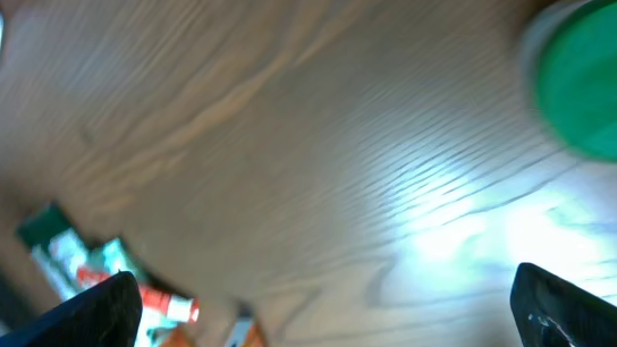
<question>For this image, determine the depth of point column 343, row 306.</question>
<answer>14.3 in</answer>
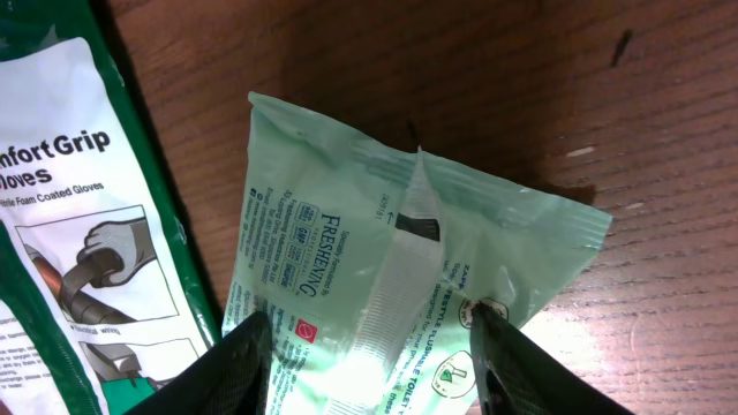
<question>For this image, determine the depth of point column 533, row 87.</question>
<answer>3.1 in</answer>
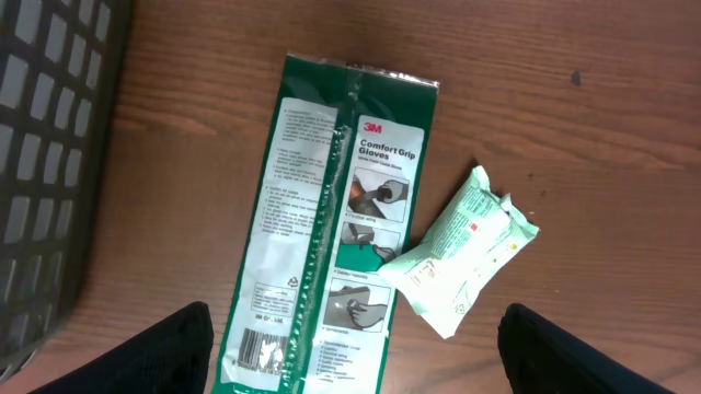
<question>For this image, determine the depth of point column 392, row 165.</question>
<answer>12.0 in</answer>
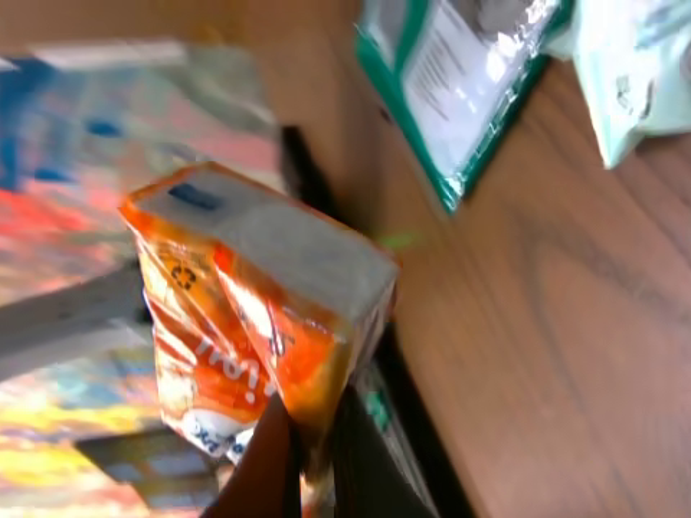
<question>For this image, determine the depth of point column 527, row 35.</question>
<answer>6.3 in</answer>
